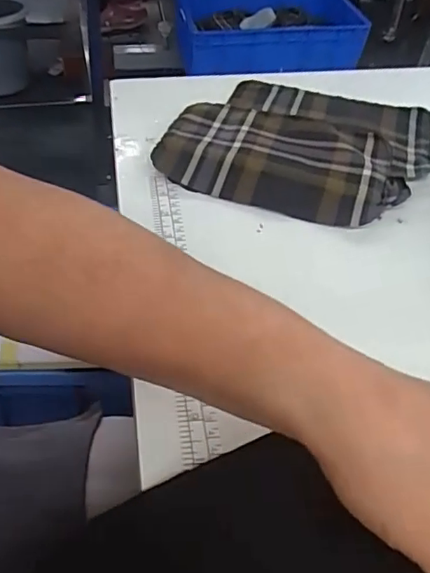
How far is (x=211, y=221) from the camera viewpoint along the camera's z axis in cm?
44.6

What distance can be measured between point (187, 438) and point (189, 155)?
10.01 inches

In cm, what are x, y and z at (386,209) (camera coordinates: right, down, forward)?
(13.8, -6.3, 46.1)

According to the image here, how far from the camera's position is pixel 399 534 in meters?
0.216

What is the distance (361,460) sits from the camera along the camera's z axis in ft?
0.690

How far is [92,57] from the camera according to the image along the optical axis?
5.914 feet

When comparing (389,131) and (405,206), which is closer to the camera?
(405,206)

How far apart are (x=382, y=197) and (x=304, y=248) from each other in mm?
85

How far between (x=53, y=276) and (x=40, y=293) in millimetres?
12

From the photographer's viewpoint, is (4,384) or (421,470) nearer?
(421,470)

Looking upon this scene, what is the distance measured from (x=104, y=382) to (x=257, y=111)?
1.302 ft

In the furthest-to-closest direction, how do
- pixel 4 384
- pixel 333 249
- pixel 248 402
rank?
pixel 4 384, pixel 333 249, pixel 248 402

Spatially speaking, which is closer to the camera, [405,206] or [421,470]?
[421,470]

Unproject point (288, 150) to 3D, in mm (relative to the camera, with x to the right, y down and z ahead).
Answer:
(65, -122, 492)

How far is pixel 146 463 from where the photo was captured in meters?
0.309

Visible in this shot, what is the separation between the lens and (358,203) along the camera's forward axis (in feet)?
1.501

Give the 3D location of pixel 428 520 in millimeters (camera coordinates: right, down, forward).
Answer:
(74, 82, 211)

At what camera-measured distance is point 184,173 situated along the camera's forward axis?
0.463 metres

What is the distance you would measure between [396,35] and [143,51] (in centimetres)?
117.0

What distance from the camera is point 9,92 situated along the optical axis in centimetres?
187.4

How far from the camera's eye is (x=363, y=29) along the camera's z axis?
1.530 meters

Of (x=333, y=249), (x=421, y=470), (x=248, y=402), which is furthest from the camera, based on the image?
(x=333, y=249)

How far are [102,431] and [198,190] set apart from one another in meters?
0.208
